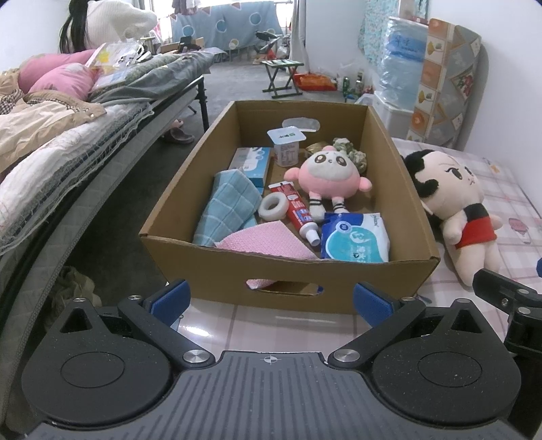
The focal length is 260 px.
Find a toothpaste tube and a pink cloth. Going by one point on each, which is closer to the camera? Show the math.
Toothpaste tube: at (298, 214), depth ≈ 35.5 cm
Pink cloth: at (273, 239), depth ≈ 31.6 cm
Compare the depths: 31.6 < 35.5
Closer: pink cloth
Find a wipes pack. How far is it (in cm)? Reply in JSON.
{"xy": [351, 236], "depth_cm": 29.2}
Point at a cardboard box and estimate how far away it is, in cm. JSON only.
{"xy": [217, 274], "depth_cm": 23.6}
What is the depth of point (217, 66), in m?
2.988
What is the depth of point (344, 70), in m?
2.037
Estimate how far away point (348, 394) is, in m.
0.046
